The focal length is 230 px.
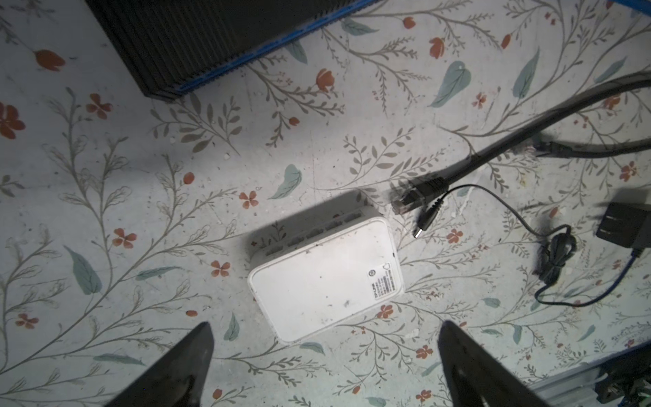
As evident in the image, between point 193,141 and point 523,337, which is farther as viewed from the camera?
point 523,337

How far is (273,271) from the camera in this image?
6.13 inches

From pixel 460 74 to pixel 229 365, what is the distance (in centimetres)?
27.9

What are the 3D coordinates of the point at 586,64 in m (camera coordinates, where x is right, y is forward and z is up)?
(0.199, 0.176, 0.099)

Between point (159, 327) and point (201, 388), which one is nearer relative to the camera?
point (201, 388)

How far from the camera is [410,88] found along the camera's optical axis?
15.8 cm

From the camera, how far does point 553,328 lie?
0.885ft

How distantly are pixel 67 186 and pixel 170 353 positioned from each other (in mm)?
131

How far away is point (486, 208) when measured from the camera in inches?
7.87

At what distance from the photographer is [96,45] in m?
0.12

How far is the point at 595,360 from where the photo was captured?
0.31m

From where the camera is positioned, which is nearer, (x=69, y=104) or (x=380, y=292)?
(x=69, y=104)

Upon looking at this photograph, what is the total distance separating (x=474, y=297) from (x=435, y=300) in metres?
0.04

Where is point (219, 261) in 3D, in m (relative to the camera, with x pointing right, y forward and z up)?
(-0.077, 0.170, -0.040)

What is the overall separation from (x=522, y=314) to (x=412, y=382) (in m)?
0.14

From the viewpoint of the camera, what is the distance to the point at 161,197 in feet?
0.49

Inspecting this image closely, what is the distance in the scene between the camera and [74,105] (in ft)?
0.41

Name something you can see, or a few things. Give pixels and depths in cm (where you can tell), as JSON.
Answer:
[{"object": "thick black cable", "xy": [531, 127]}, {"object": "small white rounded plastic box", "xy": [325, 271], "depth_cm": 16.4}, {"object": "floral-printed table cover", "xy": [137, 181], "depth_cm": 14.4}]
